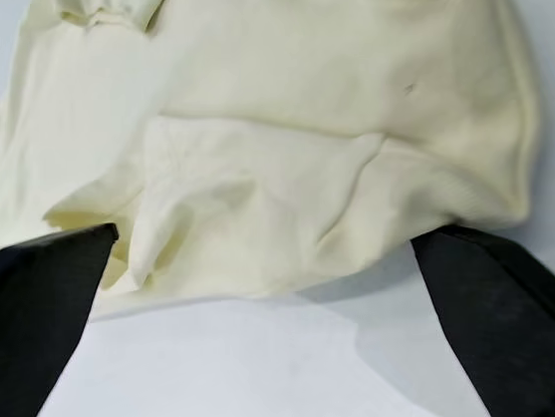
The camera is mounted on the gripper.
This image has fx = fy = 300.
* **estimated depth of pixel 355,321 (inches):** 5
* **measured distance pixel 442,52 to pixel 355,321 (inches):** 4
* **camera-to-pixel 218,223 distance (inches):** 4
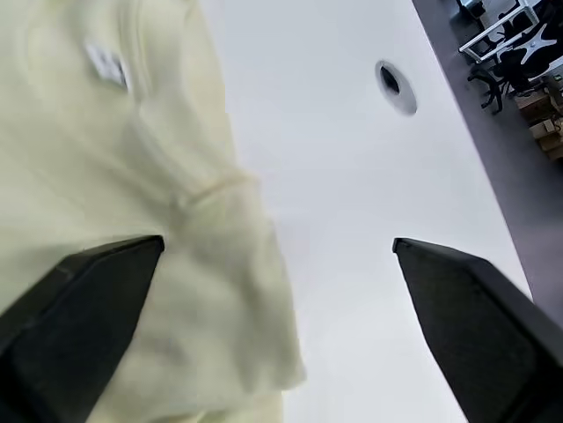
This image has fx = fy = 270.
* **estimated depth of pixel 153,181 (inches):** 4
* **measured distance pixel 205,339 to pixel 43,122 (inches):** 4
* **camera-to-pixel 139,351 distance (inches):** 3
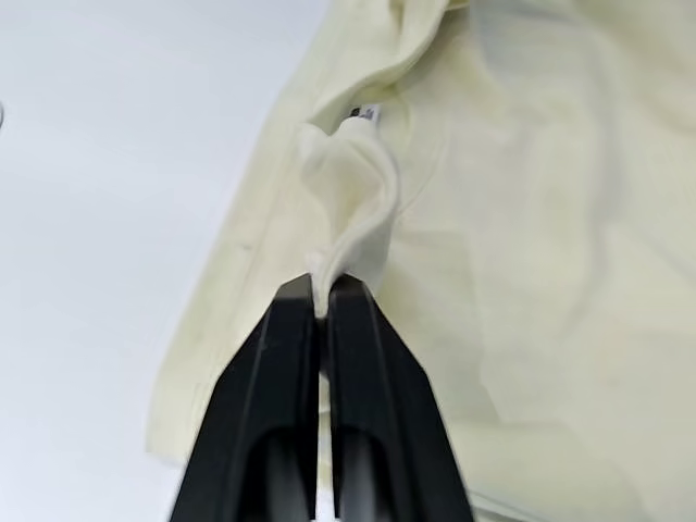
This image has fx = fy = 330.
* **estimated depth of pixel 429,115 (inches):** 7
* **measured distance pixel 231,364 to pixel 429,115 (inches):** 7
* **camera-to-pixel 488,124 distance (inches):** 7
